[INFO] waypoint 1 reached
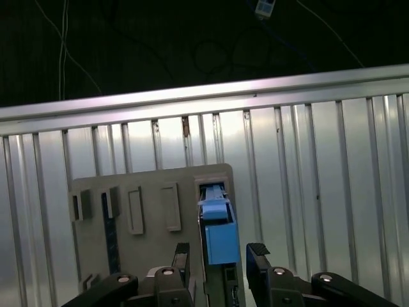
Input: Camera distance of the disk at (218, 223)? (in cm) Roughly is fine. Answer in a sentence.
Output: The z-distance from the camera to the disk at (218, 223) is 17 centimetres.
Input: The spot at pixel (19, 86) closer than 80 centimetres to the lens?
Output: No
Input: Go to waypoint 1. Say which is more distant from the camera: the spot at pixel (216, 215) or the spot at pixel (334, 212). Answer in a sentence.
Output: Seen from the camera, of the spot at pixel (216, 215) and the spot at pixel (334, 212) the further one is the spot at pixel (334, 212).
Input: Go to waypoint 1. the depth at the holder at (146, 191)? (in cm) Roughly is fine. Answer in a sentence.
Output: The camera sees the holder at (146, 191) at a depth of 32 centimetres.
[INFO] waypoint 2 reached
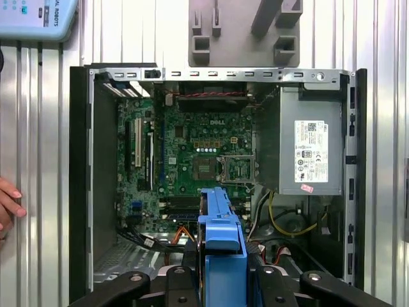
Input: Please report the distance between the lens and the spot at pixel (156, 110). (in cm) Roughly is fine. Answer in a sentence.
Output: The z-distance from the camera to the spot at pixel (156, 110) is 44 centimetres.
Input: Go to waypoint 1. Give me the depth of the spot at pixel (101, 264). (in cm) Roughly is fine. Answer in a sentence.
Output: The spot at pixel (101, 264) lies at roughly 33 centimetres from the camera.
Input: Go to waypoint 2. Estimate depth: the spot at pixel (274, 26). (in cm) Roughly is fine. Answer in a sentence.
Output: The depth of the spot at pixel (274, 26) is 47 centimetres.
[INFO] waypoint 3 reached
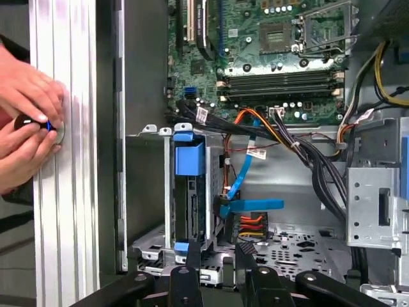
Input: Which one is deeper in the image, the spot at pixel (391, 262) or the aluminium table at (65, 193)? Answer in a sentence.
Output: Between the aluminium table at (65, 193) and the spot at pixel (391, 262), the more distant from the lens is the aluminium table at (65, 193).
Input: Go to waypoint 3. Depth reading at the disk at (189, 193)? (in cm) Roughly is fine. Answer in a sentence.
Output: The depth of the disk at (189, 193) is 24 centimetres.
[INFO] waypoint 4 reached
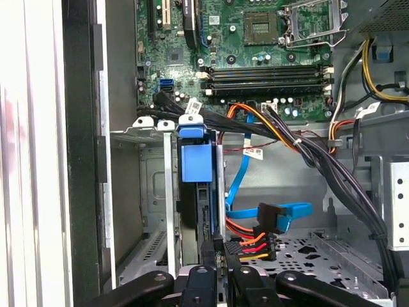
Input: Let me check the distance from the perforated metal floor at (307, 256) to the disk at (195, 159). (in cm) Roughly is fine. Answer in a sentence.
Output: As the crow flies, the perforated metal floor at (307, 256) to the disk at (195, 159) is 18 centimetres.
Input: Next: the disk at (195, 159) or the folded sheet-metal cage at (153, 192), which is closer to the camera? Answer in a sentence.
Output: From the camera's viewpoint, the closer of the disk at (195, 159) and the folded sheet-metal cage at (153, 192) is the disk.
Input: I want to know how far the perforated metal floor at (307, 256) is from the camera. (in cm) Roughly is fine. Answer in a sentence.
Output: The distance from the camera to the perforated metal floor at (307, 256) is 27 centimetres.
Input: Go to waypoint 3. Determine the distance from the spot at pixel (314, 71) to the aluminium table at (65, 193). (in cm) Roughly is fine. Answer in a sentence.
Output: The 3D distance between the spot at pixel (314, 71) and the aluminium table at (65, 193) comes to 46 centimetres.
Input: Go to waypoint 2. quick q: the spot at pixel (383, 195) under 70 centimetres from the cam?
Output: Yes
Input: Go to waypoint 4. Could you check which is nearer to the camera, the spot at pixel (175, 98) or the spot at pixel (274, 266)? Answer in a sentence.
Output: Of the spot at pixel (175, 98) and the spot at pixel (274, 266), the camera is closer to the spot at pixel (274, 266).
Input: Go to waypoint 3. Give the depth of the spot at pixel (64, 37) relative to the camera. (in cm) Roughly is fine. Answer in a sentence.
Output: Looking through the camera, the spot at pixel (64, 37) is about 46 centimetres away.
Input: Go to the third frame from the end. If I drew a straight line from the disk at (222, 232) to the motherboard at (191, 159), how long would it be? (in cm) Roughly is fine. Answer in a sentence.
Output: The Euclidean distance from the disk at (222, 232) to the motherboard at (191, 159) measures 33 centimetres.
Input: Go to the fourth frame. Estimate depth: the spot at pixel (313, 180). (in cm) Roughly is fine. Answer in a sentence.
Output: The distance from the camera to the spot at pixel (313, 180) is 33 centimetres.
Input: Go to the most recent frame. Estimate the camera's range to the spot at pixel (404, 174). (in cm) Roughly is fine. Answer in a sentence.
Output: The camera is separated from the spot at pixel (404, 174) by 17 centimetres.
